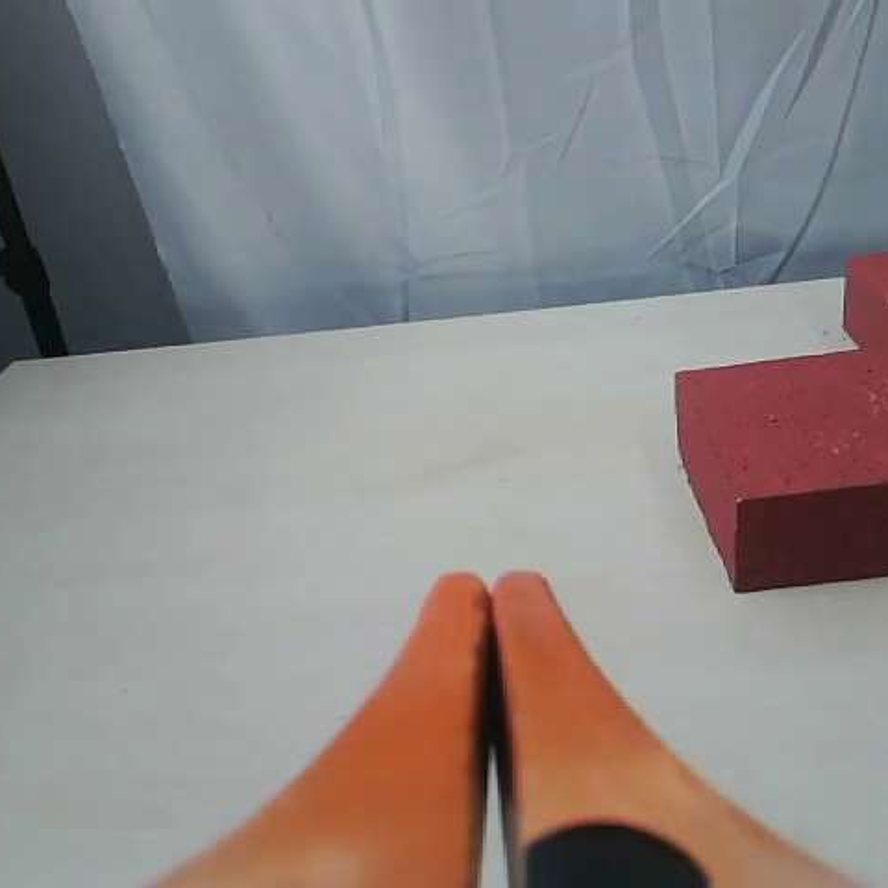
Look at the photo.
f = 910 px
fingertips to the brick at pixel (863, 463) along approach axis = 25 cm
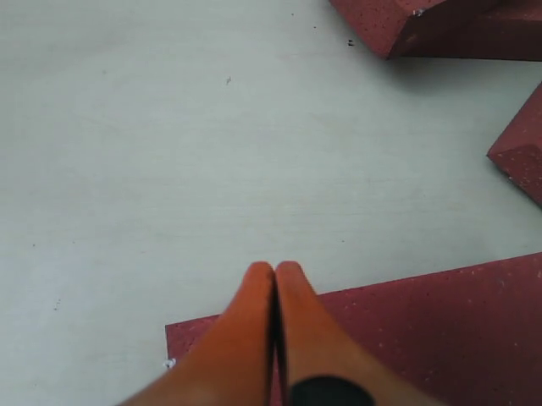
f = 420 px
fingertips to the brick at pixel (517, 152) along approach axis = 19 cm
